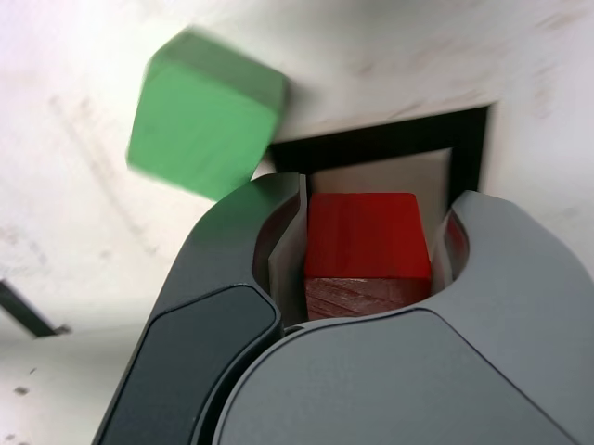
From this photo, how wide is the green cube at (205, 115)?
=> about 3.9 cm
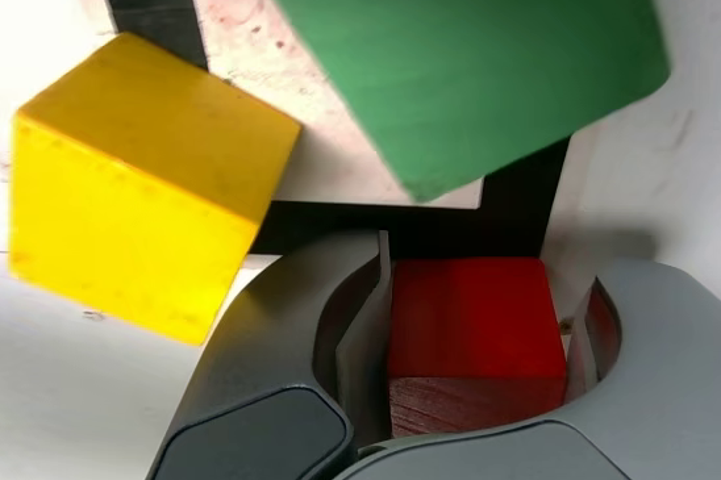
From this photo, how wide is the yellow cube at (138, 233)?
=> about 4.0 cm
